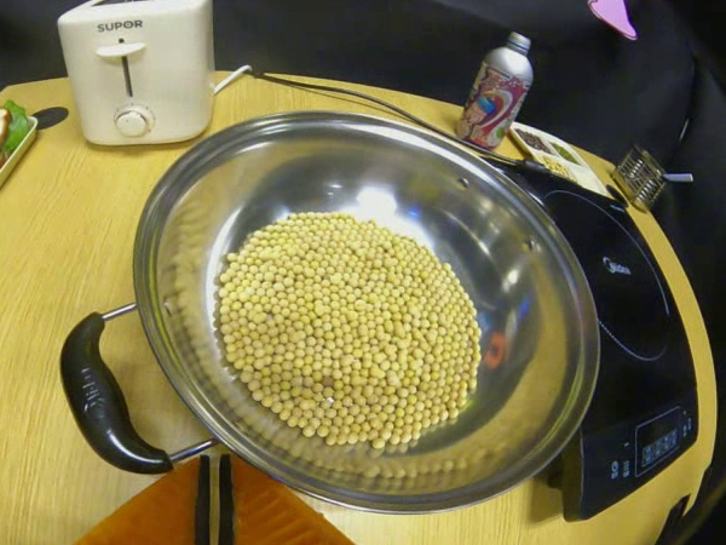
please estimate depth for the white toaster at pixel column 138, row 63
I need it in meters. It's roughly 0.22 meters from the lens.
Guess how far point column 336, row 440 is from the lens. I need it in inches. Close to 7 inches.
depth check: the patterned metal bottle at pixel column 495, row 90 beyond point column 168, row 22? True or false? true
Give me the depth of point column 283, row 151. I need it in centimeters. 25 centimeters.
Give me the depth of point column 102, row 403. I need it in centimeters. Around 11 centimeters.
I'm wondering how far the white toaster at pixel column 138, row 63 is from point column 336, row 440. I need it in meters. 0.32 meters or so.
